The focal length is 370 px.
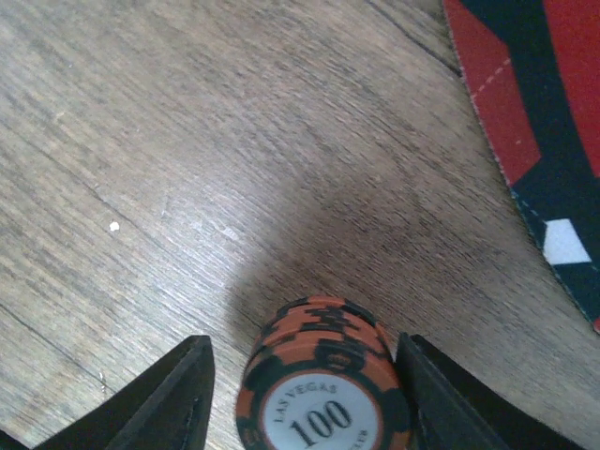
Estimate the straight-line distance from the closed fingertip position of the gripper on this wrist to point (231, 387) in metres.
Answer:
0.034

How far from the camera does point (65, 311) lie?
11.7 centimetres

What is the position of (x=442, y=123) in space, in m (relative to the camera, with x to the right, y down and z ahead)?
(0.037, -0.026, 0.092)

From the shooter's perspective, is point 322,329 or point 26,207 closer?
point 322,329

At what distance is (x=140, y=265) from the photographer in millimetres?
110

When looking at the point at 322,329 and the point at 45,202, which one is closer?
the point at 322,329

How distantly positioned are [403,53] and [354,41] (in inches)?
0.49

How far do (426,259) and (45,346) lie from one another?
0.124 meters

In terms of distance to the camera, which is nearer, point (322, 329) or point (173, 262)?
point (322, 329)

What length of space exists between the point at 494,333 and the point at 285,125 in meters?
0.081

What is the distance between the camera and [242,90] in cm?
9.6

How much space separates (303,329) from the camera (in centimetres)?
8.5

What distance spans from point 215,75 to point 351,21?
37 mm

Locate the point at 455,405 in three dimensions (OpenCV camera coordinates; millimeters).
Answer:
(26, 30, 61)

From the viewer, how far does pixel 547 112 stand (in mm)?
86

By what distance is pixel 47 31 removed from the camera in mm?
100

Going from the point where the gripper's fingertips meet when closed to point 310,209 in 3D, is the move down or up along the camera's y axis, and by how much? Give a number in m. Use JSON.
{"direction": "up", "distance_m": 0.039}

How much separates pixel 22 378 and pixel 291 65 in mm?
135

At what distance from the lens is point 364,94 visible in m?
0.093

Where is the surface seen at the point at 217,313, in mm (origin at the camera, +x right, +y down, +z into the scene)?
(-24, 27, 110)

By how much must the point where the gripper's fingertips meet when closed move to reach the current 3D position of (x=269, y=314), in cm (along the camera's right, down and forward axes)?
(-1.0, -0.8, 1.3)

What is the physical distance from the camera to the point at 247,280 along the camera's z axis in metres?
0.107

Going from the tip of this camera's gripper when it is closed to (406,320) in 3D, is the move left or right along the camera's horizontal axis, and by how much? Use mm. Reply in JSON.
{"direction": "right", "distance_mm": 29}

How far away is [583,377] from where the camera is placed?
0.100 metres
